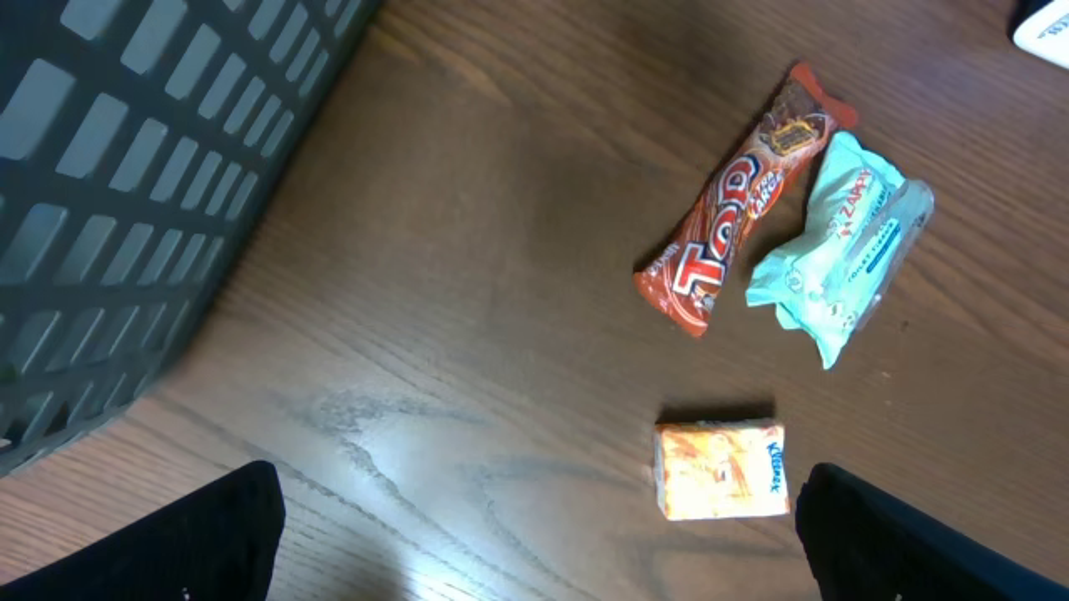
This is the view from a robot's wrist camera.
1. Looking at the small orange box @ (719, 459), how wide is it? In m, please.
Close to 0.073 meters.
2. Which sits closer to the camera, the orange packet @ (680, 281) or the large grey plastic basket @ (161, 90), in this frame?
It's the large grey plastic basket.
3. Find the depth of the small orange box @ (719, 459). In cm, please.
It's about 30.8 centimeters away.
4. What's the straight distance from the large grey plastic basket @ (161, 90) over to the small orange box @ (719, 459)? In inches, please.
Straight line: 12.1 inches.
